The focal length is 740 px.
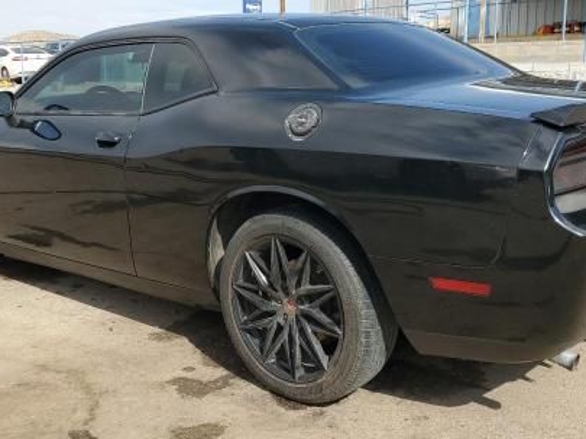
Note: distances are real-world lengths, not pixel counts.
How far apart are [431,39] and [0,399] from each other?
8.50 ft

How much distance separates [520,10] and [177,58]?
14.3 m

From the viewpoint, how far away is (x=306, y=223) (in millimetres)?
2763

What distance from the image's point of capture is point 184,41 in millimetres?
3333

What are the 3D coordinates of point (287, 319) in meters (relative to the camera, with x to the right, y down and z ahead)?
(-0.02, 0.39, 2.92)

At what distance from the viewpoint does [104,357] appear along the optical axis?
3.47m

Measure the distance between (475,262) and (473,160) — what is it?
0.33 m

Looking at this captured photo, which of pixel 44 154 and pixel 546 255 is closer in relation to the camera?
pixel 546 255

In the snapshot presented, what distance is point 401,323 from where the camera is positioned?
263cm

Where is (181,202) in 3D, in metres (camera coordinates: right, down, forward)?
(-0.47, -0.07, 3.15)

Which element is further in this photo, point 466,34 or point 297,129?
point 466,34

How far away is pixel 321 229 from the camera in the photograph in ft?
8.99

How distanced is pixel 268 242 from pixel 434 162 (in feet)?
2.62

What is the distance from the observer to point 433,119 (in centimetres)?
247

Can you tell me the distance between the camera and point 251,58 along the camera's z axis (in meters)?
3.09

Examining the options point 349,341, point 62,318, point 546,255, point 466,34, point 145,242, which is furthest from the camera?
point 466,34

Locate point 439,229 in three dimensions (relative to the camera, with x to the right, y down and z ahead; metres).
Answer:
(0.47, 0.03, 2.41)

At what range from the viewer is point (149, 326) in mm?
3821

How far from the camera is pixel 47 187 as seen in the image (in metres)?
3.83

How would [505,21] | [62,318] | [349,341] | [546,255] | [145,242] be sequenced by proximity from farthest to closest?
[505,21]
[62,318]
[145,242]
[349,341]
[546,255]

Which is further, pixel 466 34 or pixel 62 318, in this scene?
pixel 466 34

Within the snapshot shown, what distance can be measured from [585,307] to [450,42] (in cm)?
186

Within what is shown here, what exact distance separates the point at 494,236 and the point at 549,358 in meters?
0.53
